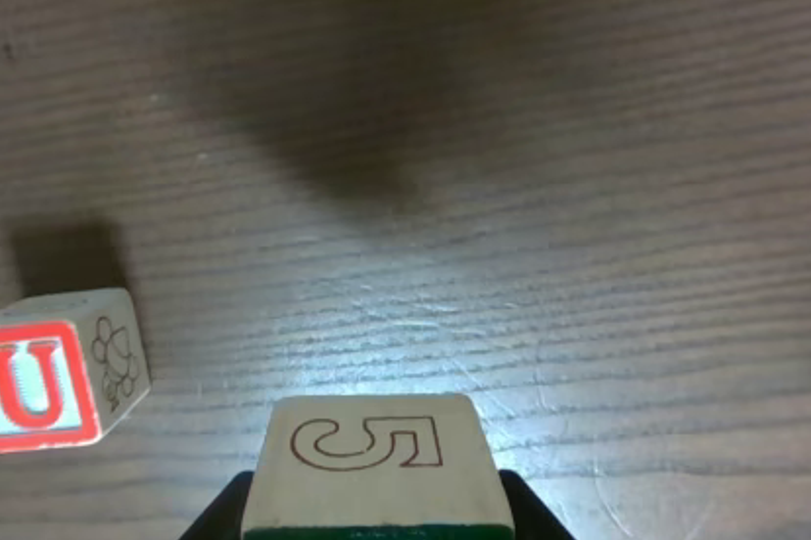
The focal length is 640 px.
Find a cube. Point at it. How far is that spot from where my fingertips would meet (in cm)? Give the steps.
Where the fingertips would meet: pixel (358, 511), depth ≈ 9.5 cm
Cube: pixel (375, 513), depth ≈ 7.1 cm
Ahead = object depth - fingertip depth = 7.1 - 9.5 = -2.4 cm
Right of the fingertips ≈ 0.2 cm
Down from the fingertips ≈ -0.8 cm
Total distance = √(ahead² + right² + down²) = √((-2.4)² + 0.2² + (-0.8)²) = 2.5 cm
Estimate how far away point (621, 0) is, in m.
0.144
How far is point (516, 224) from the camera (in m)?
0.157
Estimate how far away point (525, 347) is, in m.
0.165
